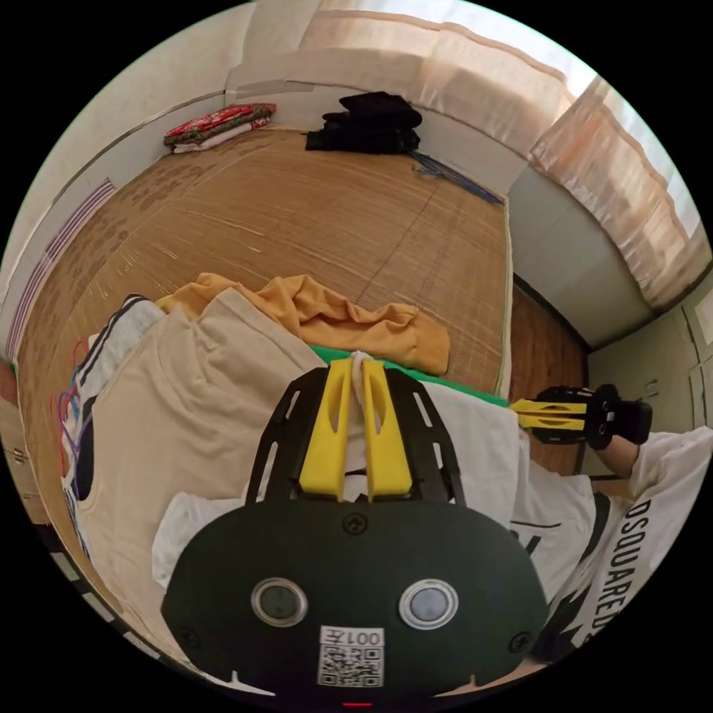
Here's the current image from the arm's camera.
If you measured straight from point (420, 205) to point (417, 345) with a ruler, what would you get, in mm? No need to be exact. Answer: 439 millimeters
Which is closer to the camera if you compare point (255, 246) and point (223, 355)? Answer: point (223, 355)
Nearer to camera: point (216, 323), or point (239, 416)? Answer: point (239, 416)
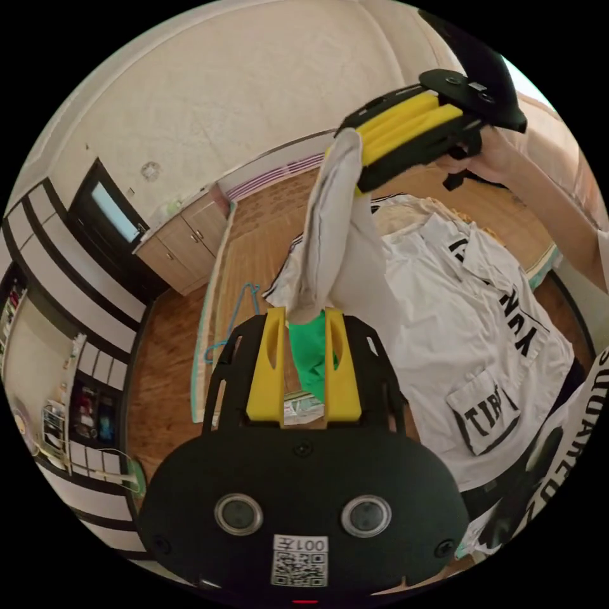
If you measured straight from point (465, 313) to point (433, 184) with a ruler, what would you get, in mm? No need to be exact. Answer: 971 millimeters
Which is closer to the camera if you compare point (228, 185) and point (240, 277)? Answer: point (240, 277)
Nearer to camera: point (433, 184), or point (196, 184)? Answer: point (433, 184)
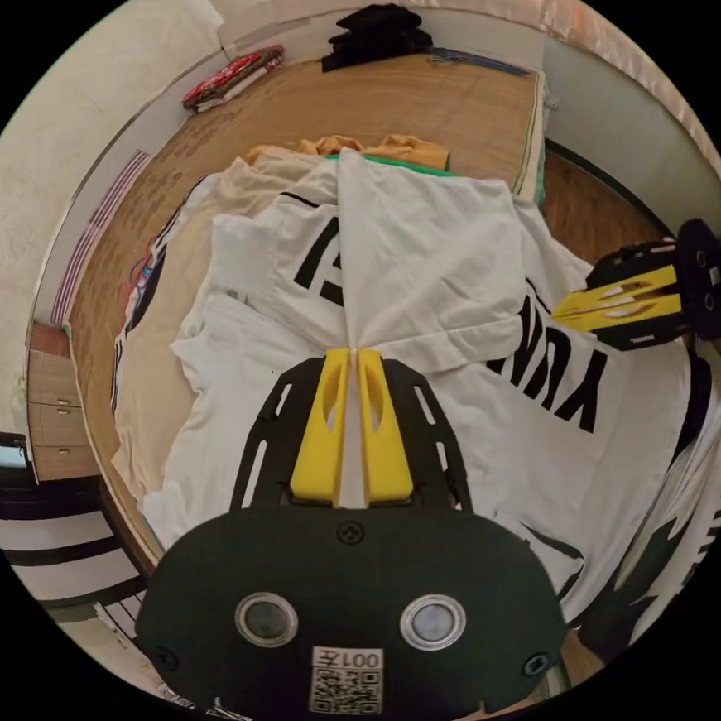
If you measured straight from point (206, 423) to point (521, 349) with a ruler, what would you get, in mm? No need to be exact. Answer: 327 millimeters
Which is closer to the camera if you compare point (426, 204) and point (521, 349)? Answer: point (521, 349)
